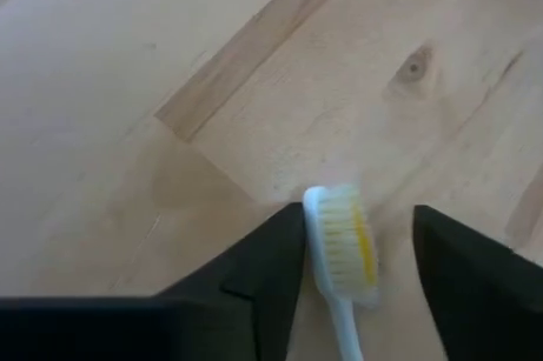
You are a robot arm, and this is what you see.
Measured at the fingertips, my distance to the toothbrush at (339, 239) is 1.5 centimeters.
